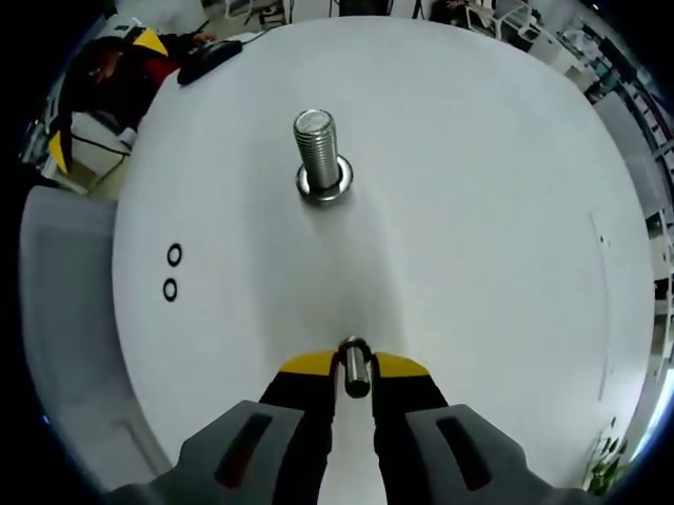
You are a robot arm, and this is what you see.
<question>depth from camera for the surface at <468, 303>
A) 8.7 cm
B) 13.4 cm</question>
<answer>B</answer>
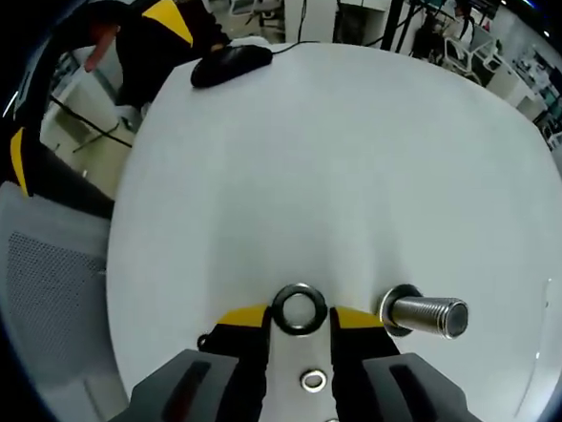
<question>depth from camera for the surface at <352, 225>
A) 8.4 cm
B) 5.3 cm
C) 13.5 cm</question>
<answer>C</answer>
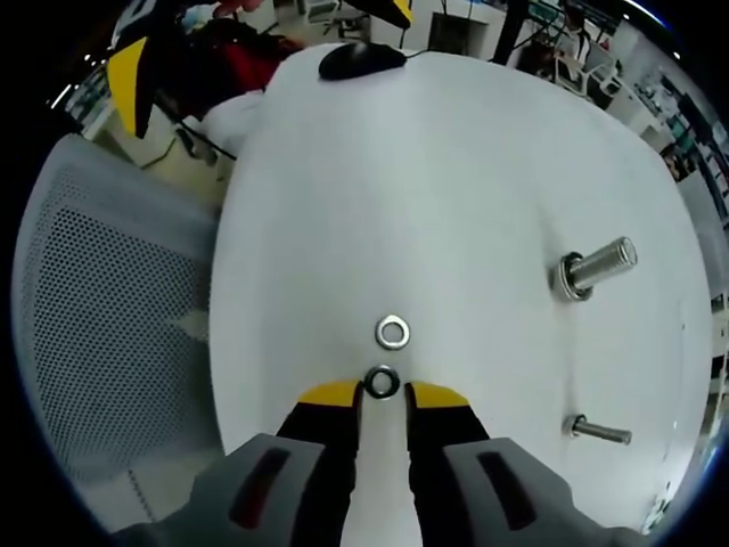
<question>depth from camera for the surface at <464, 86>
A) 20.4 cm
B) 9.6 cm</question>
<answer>A</answer>
